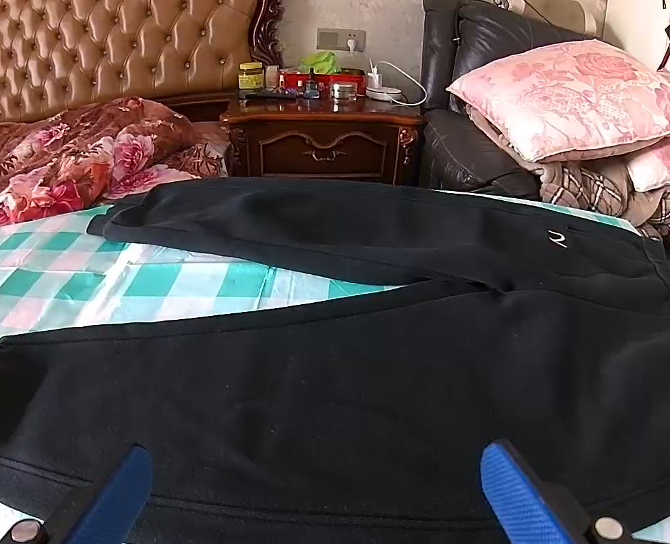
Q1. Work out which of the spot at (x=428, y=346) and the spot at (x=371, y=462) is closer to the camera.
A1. the spot at (x=371, y=462)

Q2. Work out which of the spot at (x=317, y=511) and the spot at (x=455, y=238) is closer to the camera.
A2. the spot at (x=317, y=511)

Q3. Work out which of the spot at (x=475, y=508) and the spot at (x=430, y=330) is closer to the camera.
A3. the spot at (x=475, y=508)

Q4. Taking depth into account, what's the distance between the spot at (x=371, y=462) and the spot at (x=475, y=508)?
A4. around 8.0 cm

